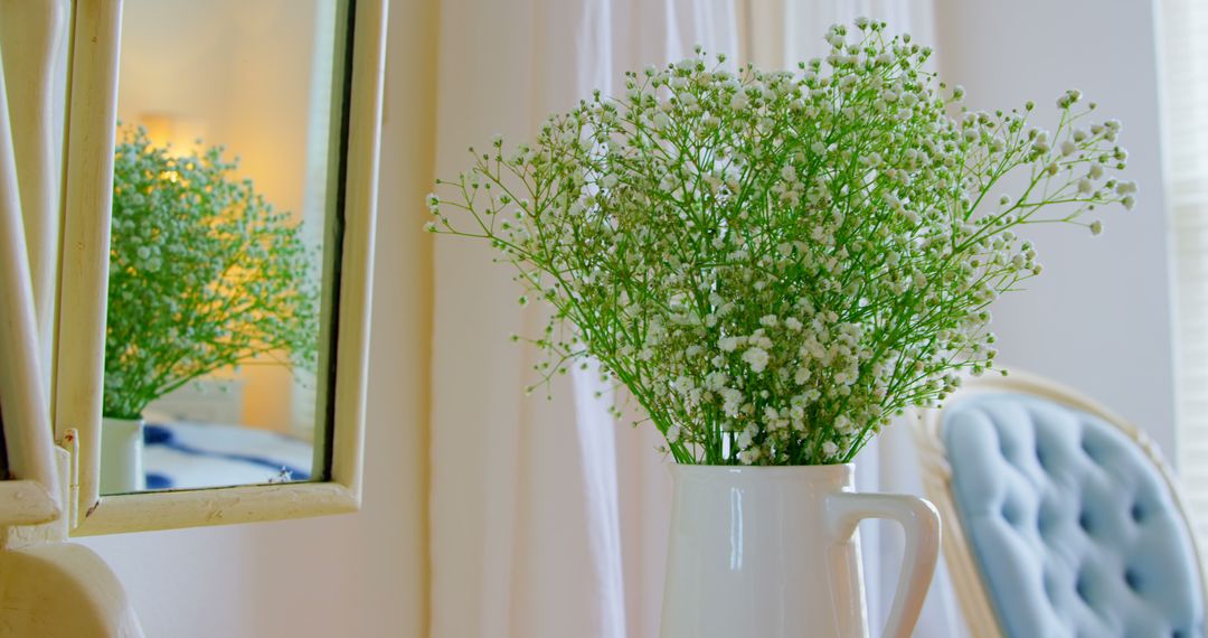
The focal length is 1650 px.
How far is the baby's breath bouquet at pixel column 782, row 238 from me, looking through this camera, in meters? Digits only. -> 1.047
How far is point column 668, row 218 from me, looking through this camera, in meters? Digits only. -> 1.061
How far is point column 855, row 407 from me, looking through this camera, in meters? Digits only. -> 1.047
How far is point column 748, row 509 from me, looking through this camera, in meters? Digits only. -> 1.034
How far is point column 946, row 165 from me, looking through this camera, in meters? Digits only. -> 1.044
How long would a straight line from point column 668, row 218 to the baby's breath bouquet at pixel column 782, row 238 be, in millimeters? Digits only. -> 74
